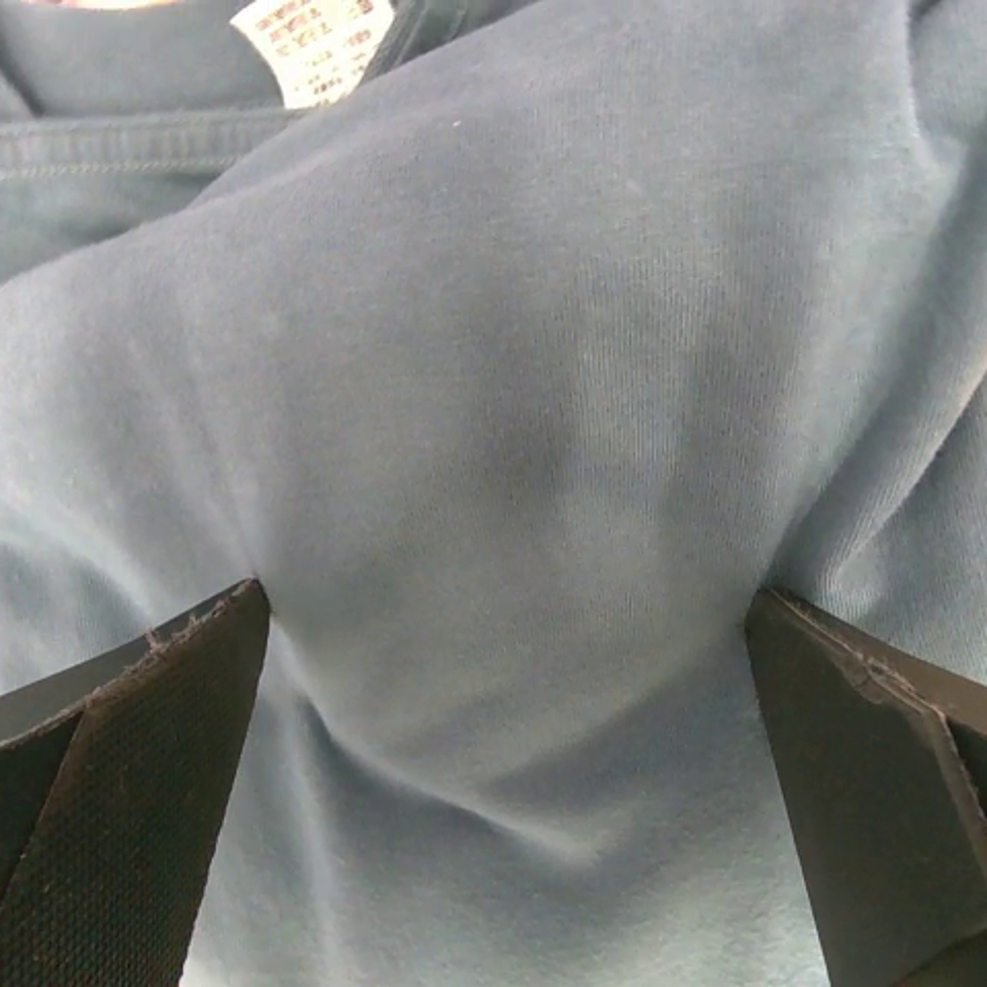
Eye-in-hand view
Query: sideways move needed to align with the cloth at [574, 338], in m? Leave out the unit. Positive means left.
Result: -0.010
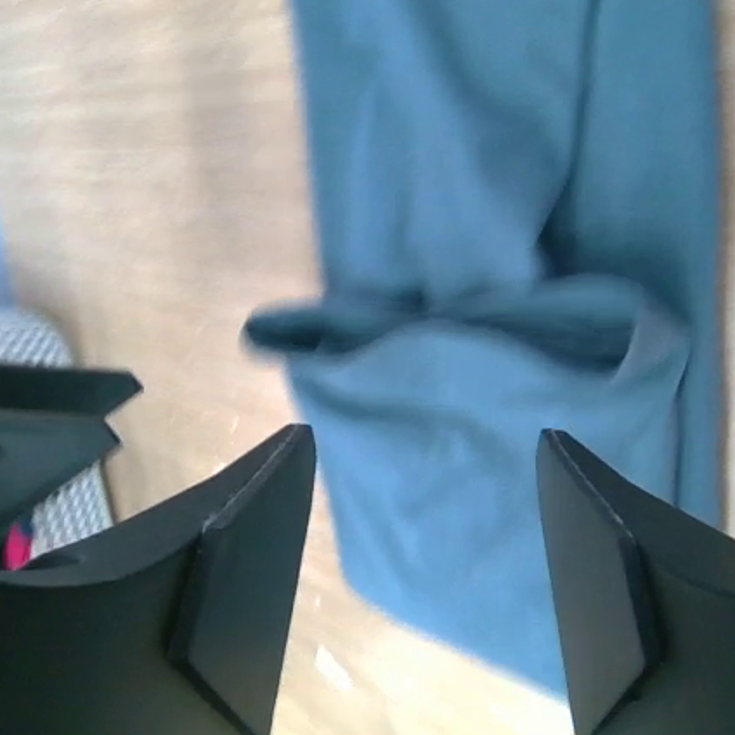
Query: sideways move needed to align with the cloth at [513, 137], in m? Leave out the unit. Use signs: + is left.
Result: -0.033
